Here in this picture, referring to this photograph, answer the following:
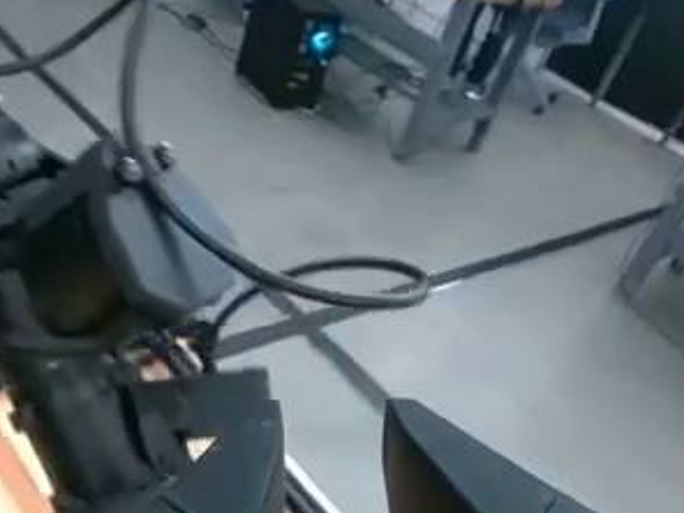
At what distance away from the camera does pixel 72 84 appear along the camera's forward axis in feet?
10.822

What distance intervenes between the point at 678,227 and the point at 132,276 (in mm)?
3329

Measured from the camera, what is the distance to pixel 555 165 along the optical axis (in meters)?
4.324

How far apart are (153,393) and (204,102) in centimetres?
339.1

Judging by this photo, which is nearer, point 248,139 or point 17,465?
point 17,465

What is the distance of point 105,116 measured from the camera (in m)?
3.143

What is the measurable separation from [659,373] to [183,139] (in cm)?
209.0

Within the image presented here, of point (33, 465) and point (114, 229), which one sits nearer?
point (114, 229)

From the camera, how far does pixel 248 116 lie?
3.609 metres

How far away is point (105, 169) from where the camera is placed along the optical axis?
27.9 centimetres

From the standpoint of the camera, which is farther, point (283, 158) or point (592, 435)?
point (283, 158)

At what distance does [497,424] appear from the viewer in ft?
7.614

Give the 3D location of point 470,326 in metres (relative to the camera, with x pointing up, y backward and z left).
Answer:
(-0.254, -2.727, -0.450)

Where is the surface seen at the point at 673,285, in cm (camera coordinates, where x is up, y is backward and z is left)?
(-13.8, -355.0, -149.4)

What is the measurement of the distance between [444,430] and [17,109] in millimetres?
3208

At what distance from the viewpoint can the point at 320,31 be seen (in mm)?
3727

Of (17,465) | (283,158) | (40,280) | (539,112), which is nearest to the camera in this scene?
(40,280)

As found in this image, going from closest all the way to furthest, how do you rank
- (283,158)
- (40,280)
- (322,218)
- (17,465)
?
(40,280) < (17,465) < (322,218) < (283,158)

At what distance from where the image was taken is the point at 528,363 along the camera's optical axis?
8.674ft

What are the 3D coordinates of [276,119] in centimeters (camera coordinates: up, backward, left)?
(66.0, -368.9, 32.7)

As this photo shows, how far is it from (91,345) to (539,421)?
226.2 centimetres

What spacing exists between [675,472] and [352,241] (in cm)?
134.5

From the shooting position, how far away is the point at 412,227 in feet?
10.359
